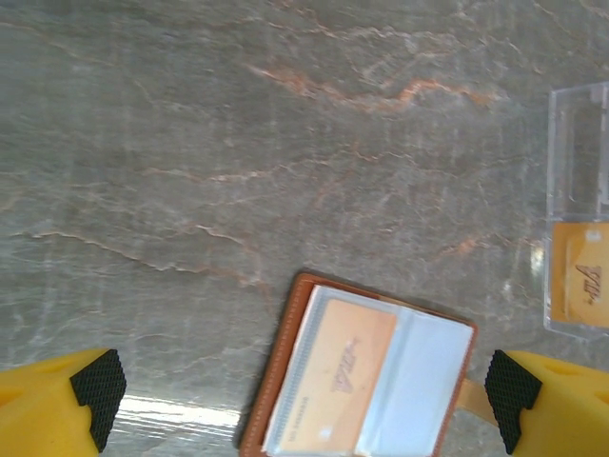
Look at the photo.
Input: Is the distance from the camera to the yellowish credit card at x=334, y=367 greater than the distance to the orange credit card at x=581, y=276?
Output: No
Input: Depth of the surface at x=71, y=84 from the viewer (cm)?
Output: About 14.5 centimeters from the camera.
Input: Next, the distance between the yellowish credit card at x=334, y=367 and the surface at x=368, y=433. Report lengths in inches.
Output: roughly 2.2 inches
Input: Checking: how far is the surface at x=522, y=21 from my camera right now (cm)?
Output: The depth is 25.9 centimeters.
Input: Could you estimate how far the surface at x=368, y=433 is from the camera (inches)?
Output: That's 9.0 inches.
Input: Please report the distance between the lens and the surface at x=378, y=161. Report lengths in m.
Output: 0.217 meters.
